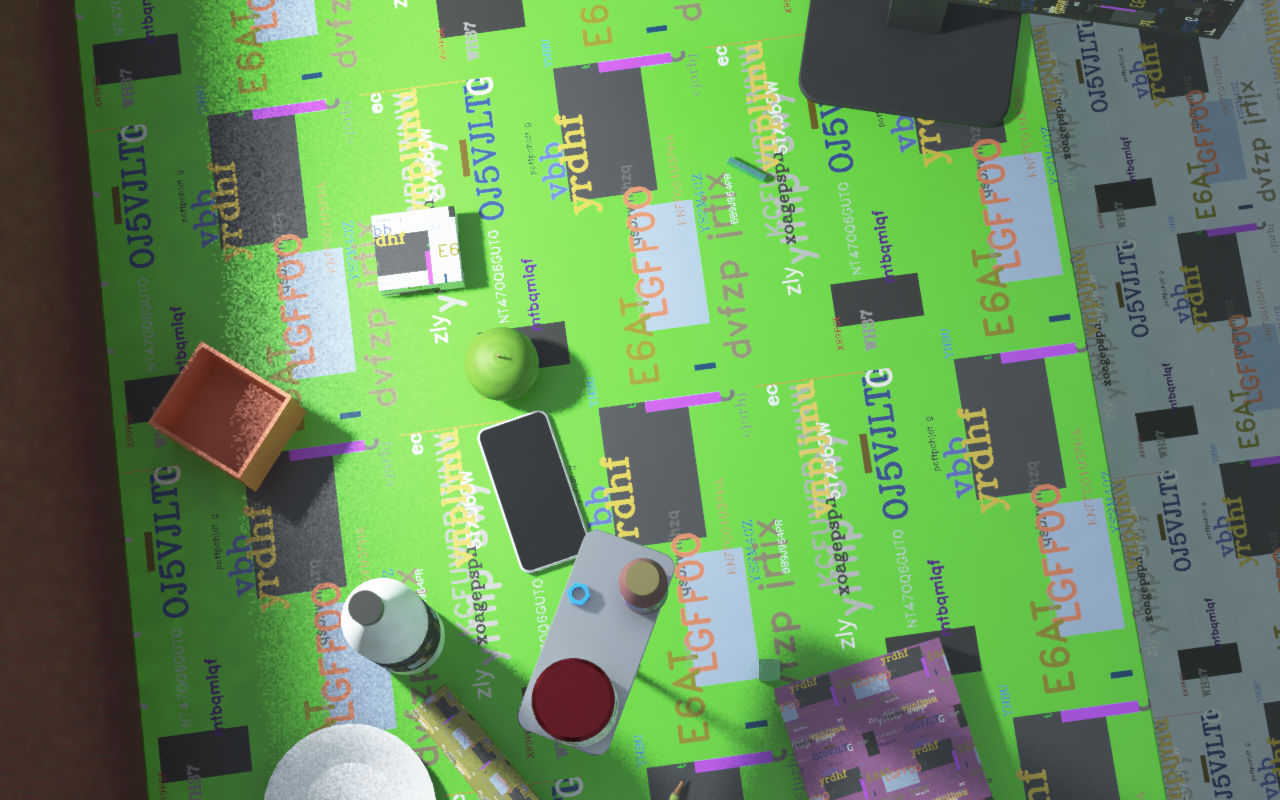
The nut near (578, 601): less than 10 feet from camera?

Yep.

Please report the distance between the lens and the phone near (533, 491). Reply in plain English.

That's 7.6 feet.

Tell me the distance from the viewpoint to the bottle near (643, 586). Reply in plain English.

About 6.7 feet from the camera.

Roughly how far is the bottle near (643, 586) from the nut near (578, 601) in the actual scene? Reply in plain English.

I get 0.4 feet.

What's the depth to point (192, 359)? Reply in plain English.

7.5 feet or so.

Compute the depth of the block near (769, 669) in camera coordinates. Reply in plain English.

Approximately 7.5 feet.

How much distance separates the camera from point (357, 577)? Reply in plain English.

7.6 feet or so.

